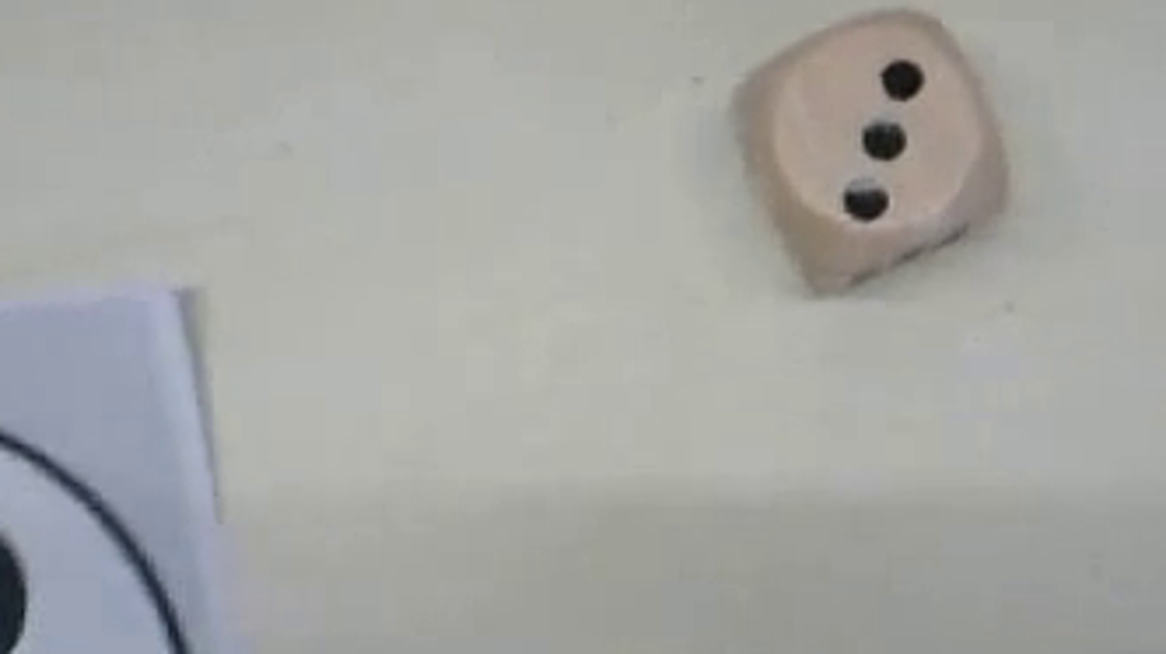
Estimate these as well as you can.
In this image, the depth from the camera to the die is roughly 0.217 metres.
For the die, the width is 0.030 metres.
